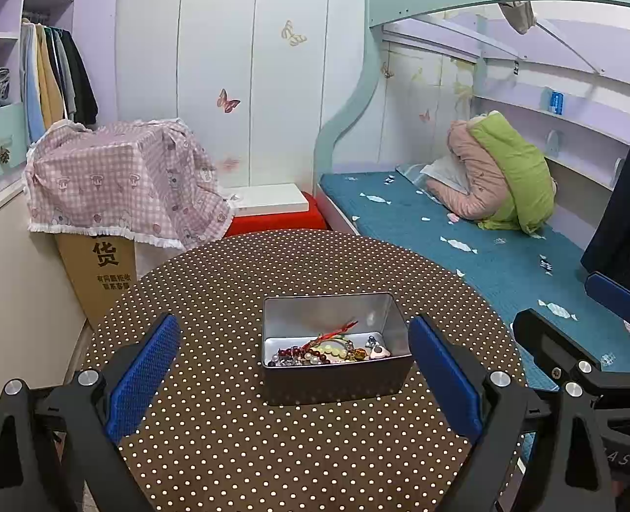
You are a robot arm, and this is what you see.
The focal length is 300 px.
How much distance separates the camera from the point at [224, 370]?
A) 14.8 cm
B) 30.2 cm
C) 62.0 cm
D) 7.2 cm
B) 30.2 cm
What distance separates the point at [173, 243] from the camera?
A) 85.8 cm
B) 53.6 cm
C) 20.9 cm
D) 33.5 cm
A) 85.8 cm
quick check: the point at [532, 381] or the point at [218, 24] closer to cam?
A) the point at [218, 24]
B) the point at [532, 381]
B) the point at [532, 381]
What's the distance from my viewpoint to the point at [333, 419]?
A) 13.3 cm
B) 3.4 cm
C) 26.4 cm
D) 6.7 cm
C) 26.4 cm
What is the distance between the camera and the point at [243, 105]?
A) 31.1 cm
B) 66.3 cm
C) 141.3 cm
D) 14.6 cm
C) 141.3 cm
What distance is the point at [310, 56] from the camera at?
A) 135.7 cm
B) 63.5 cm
A) 135.7 cm
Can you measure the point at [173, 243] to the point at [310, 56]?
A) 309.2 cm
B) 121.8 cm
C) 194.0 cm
B) 121.8 cm
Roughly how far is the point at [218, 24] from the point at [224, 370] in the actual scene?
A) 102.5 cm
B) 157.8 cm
B) 157.8 cm
